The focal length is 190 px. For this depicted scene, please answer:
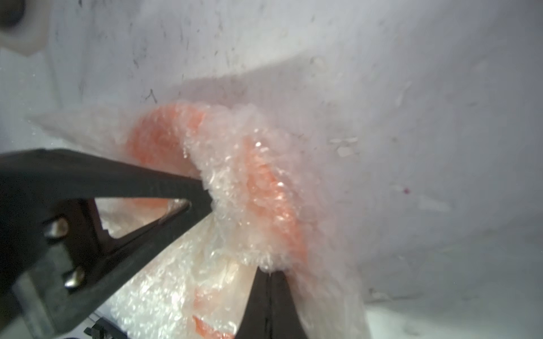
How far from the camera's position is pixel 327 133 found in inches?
3.29

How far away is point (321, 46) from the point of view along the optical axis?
0.077 meters

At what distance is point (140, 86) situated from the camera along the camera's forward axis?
14.2cm

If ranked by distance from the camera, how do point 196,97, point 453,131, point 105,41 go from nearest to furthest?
point 453,131, point 196,97, point 105,41

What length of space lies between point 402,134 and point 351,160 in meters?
0.020

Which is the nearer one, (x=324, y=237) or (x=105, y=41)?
(x=324, y=237)

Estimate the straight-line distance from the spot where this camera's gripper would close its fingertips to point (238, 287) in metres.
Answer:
0.028

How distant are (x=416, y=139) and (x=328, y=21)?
0.053 meters

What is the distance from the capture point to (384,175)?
0.251 feet

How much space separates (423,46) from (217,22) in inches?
3.54

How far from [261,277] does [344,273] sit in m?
0.042

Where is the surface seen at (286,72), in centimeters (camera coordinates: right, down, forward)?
(0.8, -4.0, 8.6)

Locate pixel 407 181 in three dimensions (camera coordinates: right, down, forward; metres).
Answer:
(0.054, 0.005, 0.073)

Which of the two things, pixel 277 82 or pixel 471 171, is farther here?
pixel 277 82

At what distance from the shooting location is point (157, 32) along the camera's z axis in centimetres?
12.0

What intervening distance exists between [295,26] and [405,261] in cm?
10.3

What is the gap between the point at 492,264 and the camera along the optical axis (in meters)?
0.067

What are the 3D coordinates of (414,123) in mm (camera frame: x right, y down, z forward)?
(52, -15, 68)

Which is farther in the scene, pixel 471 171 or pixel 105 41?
pixel 105 41

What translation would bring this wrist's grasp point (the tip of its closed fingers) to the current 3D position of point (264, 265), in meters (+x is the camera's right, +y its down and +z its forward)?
(-0.002, -0.008, -0.007)

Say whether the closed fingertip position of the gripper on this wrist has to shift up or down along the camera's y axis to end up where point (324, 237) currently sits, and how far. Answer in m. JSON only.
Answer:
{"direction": "up", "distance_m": 0.019}

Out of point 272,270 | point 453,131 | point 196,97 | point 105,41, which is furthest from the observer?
point 105,41

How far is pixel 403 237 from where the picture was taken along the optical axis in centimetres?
7.8

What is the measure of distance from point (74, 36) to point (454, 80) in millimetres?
277

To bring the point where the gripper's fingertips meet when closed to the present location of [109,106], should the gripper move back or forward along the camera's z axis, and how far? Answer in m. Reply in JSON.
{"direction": "forward", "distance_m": 0.075}

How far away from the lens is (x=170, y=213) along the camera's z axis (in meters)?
0.106

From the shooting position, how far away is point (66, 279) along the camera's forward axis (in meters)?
0.079
